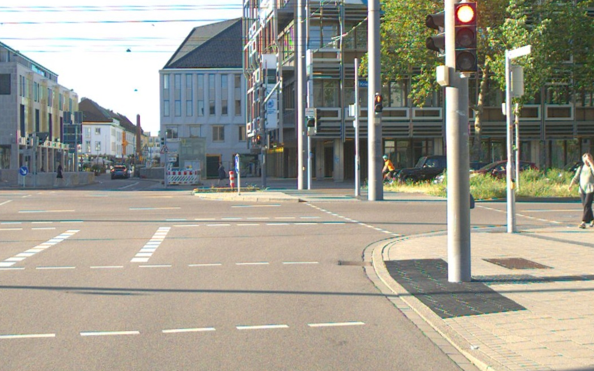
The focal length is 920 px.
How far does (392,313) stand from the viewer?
9.16m

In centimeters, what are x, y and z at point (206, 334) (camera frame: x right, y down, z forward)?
(-79, 123, 798)

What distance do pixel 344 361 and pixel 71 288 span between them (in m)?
4.61

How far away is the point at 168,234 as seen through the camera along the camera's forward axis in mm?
18279

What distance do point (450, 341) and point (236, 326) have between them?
1951 millimetres

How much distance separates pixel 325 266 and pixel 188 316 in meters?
4.41

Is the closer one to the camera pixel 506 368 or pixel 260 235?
pixel 506 368

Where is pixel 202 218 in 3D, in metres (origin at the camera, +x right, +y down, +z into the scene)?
(-2.34, 0.77, 22.68)

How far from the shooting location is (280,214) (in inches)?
944

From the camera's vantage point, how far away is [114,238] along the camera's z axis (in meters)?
17.5

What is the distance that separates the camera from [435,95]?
2703 inches

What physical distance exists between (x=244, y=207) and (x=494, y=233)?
986 centimetres

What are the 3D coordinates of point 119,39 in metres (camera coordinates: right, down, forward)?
(-6.57, -5.15, 33.69)

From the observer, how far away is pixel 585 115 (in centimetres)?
7002

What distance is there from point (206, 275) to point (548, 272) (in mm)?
4429

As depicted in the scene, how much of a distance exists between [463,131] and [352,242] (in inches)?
2099

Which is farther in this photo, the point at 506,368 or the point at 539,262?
the point at 539,262

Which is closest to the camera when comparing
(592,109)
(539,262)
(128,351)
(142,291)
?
(128,351)

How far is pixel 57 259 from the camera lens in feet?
44.3

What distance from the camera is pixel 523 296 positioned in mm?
9959

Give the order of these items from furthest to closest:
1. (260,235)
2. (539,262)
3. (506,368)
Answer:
(260,235) → (539,262) → (506,368)

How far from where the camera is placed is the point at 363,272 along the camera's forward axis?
12472mm

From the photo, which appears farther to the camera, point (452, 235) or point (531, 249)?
point (452, 235)
